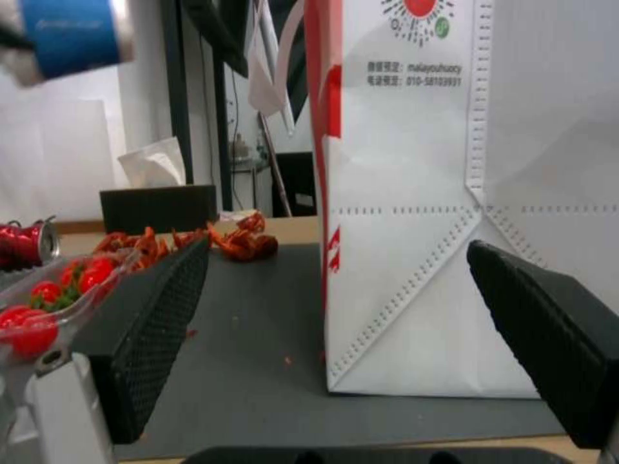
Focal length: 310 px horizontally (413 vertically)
In terms of distance from the camera, by what margin does point <196, 193> exceed point <334, 68>?
Answer: 50.6cm
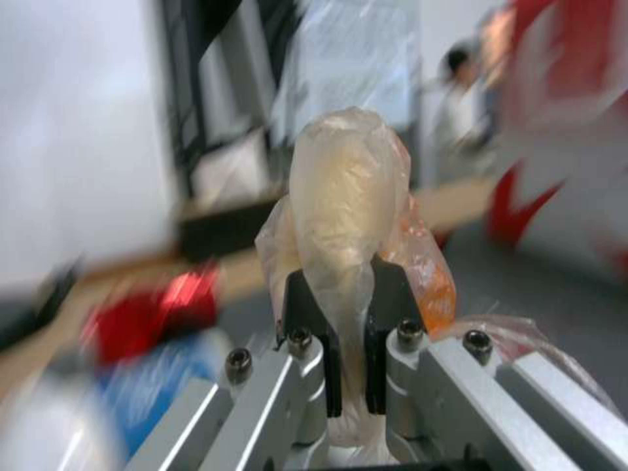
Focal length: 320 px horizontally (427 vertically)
In terms of distance from the camera, by what margin does point <354, 85> exceed point <133, 31>?
Answer: 215.7cm
